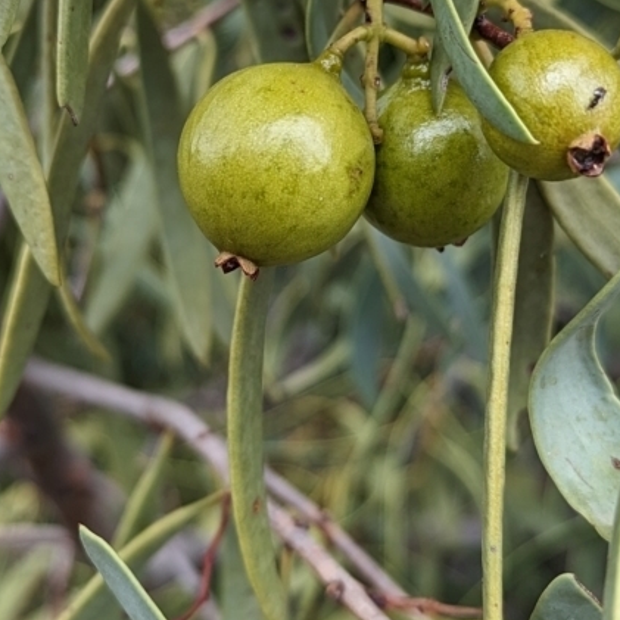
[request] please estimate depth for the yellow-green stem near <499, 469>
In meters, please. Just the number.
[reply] 0.148
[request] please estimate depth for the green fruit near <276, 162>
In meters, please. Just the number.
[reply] 0.153
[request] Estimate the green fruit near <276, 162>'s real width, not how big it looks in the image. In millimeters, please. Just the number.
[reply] 22
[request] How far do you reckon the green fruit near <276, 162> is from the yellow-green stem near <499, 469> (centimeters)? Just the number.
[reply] 3.8
